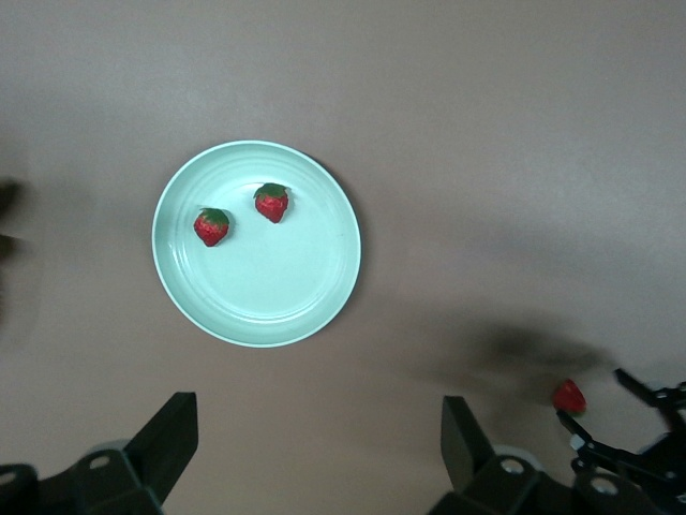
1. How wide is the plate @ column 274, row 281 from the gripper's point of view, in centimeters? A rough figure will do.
I'd estimate 20 centimeters.
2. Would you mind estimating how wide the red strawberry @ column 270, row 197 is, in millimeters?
Approximately 29 millimeters.
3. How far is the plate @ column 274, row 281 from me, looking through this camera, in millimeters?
The camera is 416 millimeters from the plate @ column 274, row 281.
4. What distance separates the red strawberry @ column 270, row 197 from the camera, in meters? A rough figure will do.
The depth is 0.37 meters.
